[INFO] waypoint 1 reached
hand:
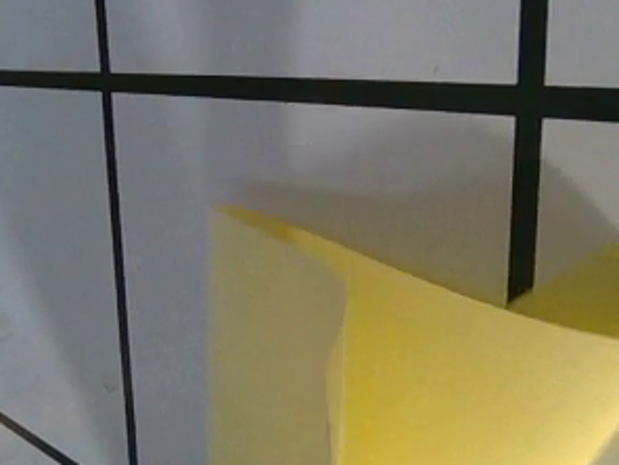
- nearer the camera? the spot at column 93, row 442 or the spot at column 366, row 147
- the spot at column 366, row 147
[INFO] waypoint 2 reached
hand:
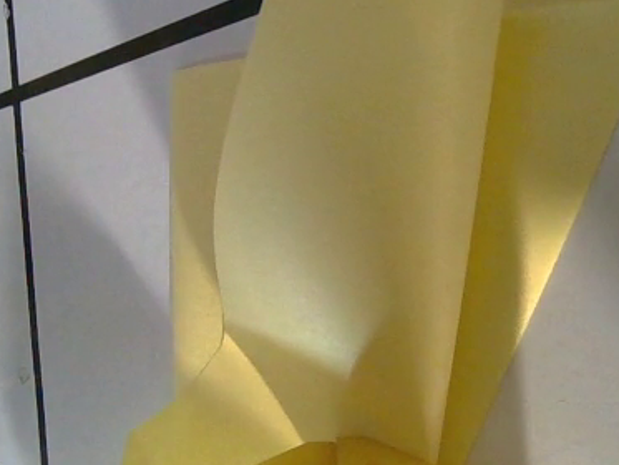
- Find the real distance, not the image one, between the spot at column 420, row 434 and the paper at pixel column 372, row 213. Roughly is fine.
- 29 millimetres
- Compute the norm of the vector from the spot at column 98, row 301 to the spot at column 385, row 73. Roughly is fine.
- 88 millimetres
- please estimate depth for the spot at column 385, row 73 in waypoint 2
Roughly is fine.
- 80 millimetres
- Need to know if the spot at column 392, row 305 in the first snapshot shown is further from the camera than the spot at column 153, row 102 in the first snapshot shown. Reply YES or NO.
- NO
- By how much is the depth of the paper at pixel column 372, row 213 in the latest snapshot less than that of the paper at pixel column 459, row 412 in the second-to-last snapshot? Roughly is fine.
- 33 millimetres
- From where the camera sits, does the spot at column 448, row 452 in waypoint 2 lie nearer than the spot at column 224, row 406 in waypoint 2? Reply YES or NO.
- YES
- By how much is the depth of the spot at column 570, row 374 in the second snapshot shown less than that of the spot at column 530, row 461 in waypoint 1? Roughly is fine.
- 40 millimetres
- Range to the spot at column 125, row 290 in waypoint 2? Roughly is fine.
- 133 millimetres
